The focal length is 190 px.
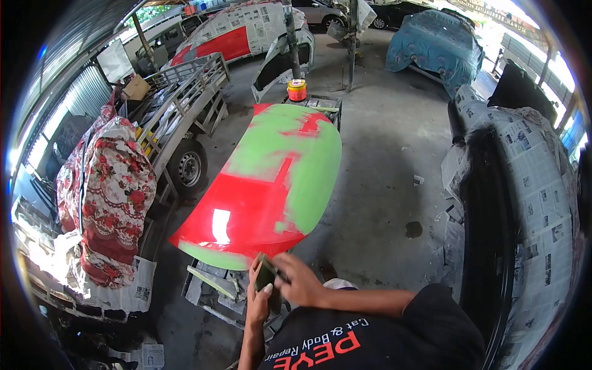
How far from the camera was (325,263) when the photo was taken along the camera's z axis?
1489mm

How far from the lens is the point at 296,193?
0.91 m

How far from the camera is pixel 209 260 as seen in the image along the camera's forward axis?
2.901 ft

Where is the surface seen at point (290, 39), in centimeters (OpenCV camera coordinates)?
(-14.6, -200.8, 195.8)

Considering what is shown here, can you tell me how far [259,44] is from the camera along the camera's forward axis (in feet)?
10.09

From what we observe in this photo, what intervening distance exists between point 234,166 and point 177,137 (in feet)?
2.61

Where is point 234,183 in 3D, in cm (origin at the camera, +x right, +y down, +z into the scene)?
(-36.9, -3.2, 99.9)

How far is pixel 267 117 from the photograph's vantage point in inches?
51.56

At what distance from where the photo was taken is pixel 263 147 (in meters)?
1.10

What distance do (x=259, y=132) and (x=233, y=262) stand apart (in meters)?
0.80

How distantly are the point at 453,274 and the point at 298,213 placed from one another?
5.409 feet

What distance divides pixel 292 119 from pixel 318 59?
7.977 ft

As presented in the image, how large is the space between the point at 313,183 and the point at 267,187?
0.755 feet

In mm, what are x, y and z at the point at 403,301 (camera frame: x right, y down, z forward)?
(241, 268, 344)

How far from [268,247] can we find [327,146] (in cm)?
62.6

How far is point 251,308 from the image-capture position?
0.36 meters

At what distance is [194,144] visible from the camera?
5.770 ft

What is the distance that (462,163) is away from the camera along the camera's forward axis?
131.8 centimetres
